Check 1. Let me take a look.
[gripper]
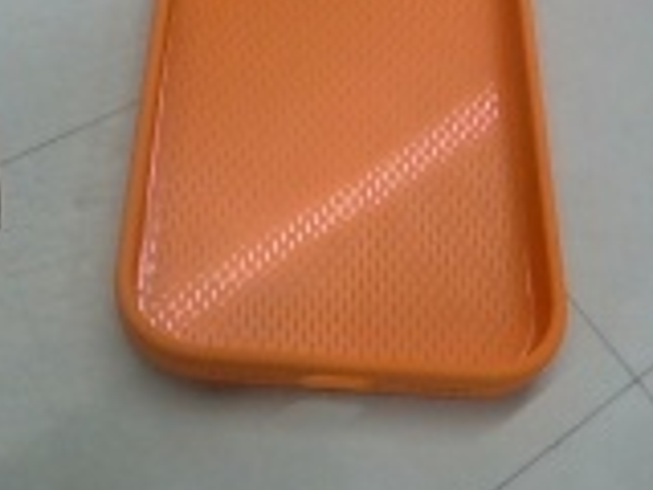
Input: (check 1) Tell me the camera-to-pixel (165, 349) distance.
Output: about 14.0 cm
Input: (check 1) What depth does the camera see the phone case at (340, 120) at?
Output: about 17.1 cm
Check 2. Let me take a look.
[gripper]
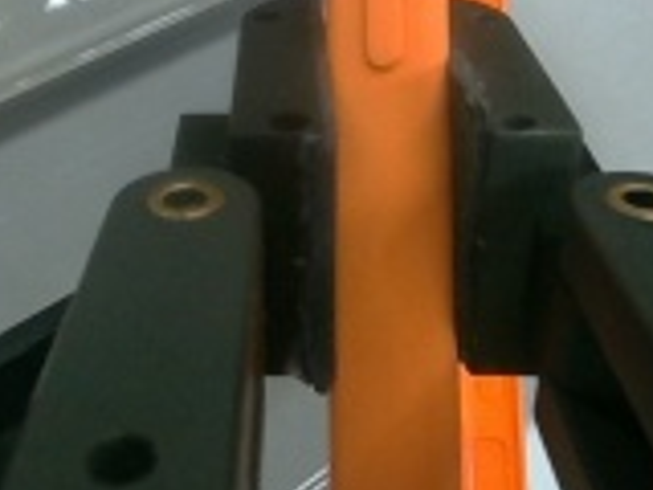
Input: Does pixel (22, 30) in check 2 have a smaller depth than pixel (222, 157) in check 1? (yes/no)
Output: no
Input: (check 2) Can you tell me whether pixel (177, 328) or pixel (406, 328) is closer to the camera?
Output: pixel (177, 328)
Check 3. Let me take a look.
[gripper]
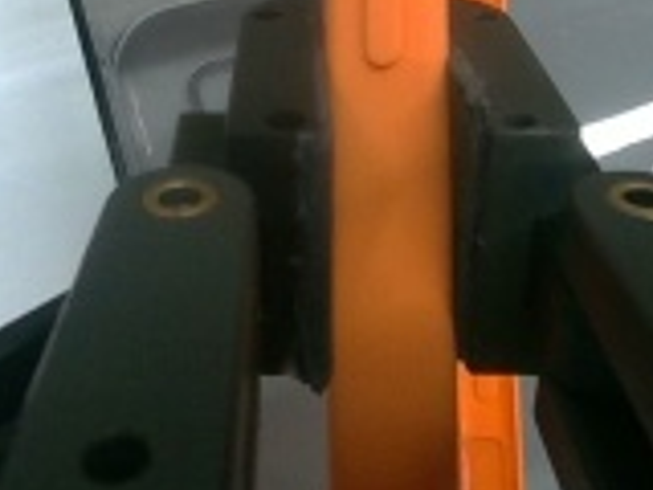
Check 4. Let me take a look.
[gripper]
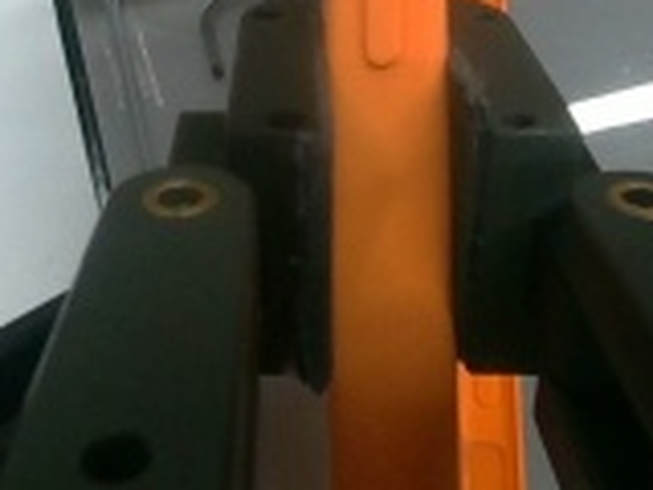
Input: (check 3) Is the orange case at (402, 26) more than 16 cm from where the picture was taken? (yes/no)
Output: no
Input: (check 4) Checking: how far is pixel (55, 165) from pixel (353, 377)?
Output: about 11.6 cm
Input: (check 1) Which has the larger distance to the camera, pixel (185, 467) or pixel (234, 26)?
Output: pixel (234, 26)
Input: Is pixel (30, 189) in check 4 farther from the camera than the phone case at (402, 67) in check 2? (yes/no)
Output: yes
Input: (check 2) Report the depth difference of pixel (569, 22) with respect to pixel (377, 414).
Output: about 21.4 cm
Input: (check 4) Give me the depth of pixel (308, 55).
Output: about 9.8 cm
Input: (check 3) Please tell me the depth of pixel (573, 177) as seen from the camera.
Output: about 8.3 cm
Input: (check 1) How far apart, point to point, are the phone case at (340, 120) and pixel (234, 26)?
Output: about 3.0 cm
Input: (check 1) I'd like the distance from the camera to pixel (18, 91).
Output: about 16.4 cm
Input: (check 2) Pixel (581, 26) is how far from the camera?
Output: about 30.0 cm
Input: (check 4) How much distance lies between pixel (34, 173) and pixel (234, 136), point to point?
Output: about 11.1 cm
